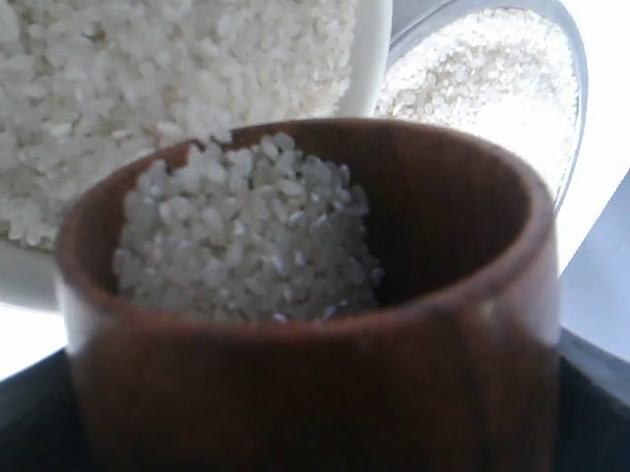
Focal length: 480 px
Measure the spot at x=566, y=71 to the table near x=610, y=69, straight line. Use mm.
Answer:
137 millimetres
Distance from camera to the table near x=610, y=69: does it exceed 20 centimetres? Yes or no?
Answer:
yes
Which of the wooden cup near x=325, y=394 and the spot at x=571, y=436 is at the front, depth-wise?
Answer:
the wooden cup near x=325, y=394
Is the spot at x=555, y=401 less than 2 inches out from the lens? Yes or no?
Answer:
no
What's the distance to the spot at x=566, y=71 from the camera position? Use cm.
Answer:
24.3 centimetres
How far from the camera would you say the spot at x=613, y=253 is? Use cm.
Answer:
66.0 centimetres
